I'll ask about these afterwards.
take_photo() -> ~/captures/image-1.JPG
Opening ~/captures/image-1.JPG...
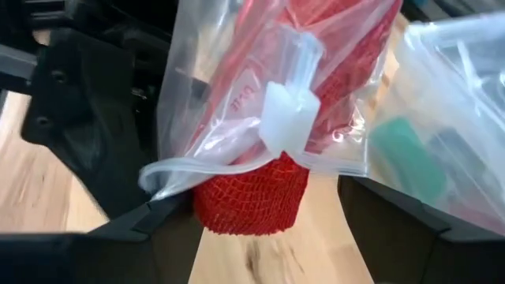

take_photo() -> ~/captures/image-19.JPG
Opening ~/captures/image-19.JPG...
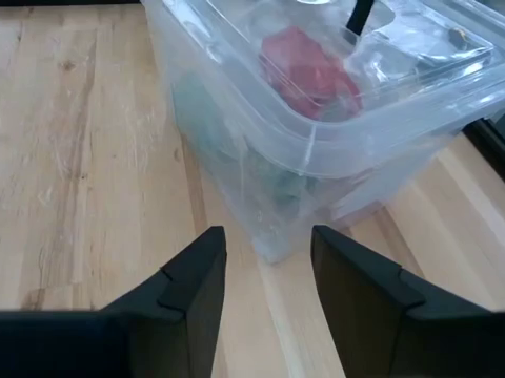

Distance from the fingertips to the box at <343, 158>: 7.2 cm.
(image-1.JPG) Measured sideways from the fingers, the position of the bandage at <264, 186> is 0.6 cm left.
